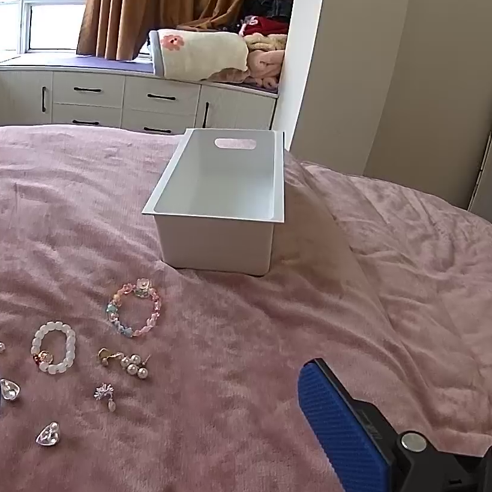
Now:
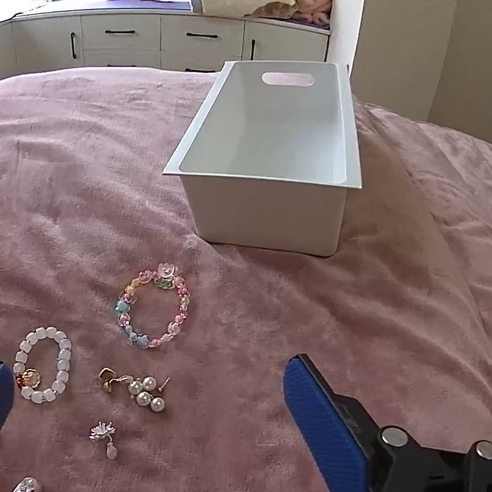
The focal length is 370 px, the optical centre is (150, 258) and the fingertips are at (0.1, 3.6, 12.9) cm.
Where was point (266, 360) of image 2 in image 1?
[219, 342]
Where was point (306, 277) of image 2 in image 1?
[246, 289]
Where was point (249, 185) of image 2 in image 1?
[203, 222]
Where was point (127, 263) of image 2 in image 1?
[113, 279]
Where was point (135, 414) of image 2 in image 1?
[126, 380]
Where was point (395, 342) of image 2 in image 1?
[313, 328]
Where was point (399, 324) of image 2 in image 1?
[317, 317]
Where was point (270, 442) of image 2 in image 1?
[227, 394]
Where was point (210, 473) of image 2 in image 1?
[186, 417]
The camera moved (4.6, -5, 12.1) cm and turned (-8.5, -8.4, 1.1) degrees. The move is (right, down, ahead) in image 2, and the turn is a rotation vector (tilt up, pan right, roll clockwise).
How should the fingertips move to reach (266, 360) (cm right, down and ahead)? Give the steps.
Same point in image 1: (219, 342)
Lens distortion: small
Corrected for the turn = (219, 342) rotated by (8.5, 8.4, -1.1) degrees = (276, 286)
Disparity in y = 286 - 360 = -74 px
Pixels from centre = 286 - 258 = 28 px
Depth = (focal length × move down - pixels from centre × move ahead) / disparity = (370 × (-5) - 28 × 12.1) / (-74) = (-1850 - 338.8) / (-74) = -2188.8 / (-74) = 29.6 cm
Right of the camera ≈ 9.9 cm
Down from the camera ≈ 8.7 cm
Offset = (right, down, depth) - fingertips = (9.9, 8.7, 29.6) - (0.1, 3.6, 12.9) = (9.8, 5.1, 16.7) cm
Is that point where the fingertips would close? no
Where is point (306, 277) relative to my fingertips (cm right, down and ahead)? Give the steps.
Same point in image 1: (246, 289)
Lens distortion: large, but it mostly cancels out here
Corrected for the turn = (246, 289) rotated by (8.5, 8.4, -1.1) degrees = (307, 232)
Disparity in y = 232 - 277 = -45 px
Pixels from centre = 232 - 258 = -26 px
Depth = (focal length × move down - pixels from centre × move ahead) / disparity = (370 × (-5) - (-26) × 12.1) / (-45) = (-1850 - (-314.6)) / (-45) = -1535.4 / (-45) = 34.1 cm
Right of the camera ≈ 15.4 cm
Down from the camera ≈ 1.9 cm
Offset = (right, down, depth) - fingertips = (15.4, 1.9, 34.1) - (0.1, 3.6, 12.9) = (15.3, -1.7, 21.2) cm
Is that point where the fingertips would close? no
